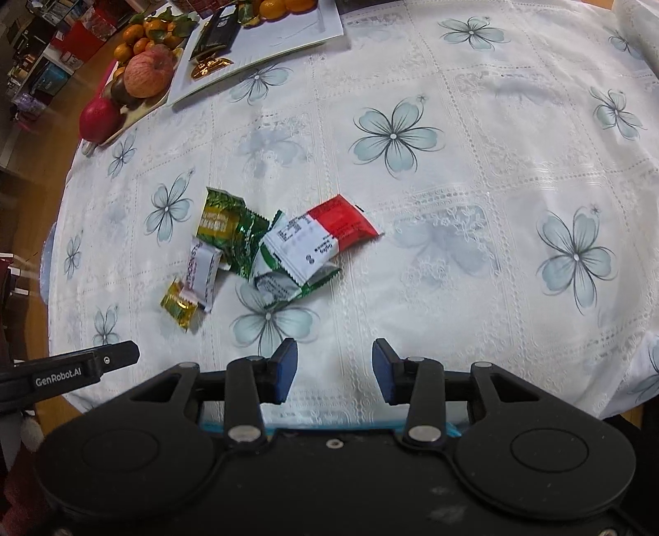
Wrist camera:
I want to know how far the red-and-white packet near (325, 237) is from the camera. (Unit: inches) 8.3 in
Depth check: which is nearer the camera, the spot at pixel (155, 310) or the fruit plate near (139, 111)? the spot at pixel (155, 310)
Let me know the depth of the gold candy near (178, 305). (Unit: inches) 10.0 in
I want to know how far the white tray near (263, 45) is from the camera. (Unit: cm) 31.5 cm
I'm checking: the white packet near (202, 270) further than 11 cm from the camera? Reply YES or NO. YES
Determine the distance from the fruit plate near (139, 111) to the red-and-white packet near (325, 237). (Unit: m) 0.426 m
